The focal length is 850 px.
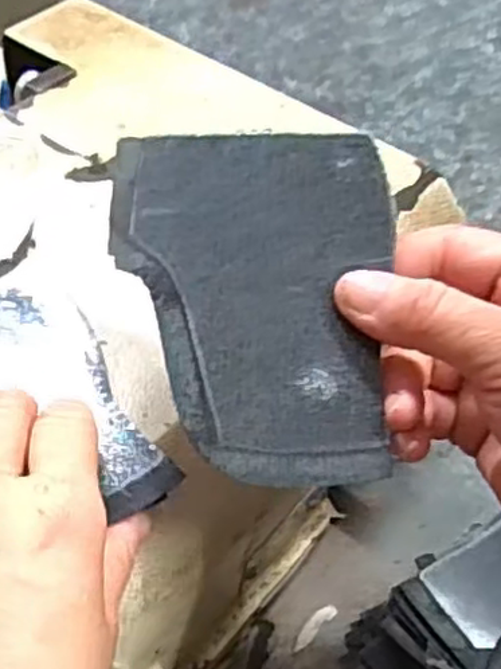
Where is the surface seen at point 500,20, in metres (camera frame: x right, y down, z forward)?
(0.143, -0.179, 0.513)

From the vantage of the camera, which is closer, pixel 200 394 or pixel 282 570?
pixel 200 394

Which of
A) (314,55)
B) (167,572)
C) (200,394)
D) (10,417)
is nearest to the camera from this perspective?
(10,417)

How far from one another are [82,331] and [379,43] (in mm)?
311

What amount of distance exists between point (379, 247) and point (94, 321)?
119 millimetres

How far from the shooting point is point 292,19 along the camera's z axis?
0.562 m

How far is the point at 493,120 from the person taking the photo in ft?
1.675

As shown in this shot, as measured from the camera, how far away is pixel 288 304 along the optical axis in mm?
263

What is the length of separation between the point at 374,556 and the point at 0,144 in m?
0.271

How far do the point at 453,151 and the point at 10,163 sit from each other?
26.4 centimetres

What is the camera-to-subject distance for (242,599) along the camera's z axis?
38.1 cm

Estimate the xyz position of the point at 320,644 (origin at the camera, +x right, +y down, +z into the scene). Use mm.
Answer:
(33, 147, 392)

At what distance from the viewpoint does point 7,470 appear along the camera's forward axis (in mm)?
210

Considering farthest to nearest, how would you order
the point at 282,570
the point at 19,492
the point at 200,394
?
1. the point at 282,570
2. the point at 200,394
3. the point at 19,492

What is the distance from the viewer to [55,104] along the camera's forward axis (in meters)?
0.421

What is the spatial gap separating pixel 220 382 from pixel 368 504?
0.215m

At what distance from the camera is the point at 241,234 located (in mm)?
270

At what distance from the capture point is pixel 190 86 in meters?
0.444

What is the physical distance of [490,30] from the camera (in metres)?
0.514

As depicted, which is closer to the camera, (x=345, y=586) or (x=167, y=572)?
(x=167, y=572)

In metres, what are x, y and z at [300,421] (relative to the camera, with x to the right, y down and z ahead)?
(0.015, 0.026, 0.255)

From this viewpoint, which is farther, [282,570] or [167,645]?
[282,570]

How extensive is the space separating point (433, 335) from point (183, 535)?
0.397 ft
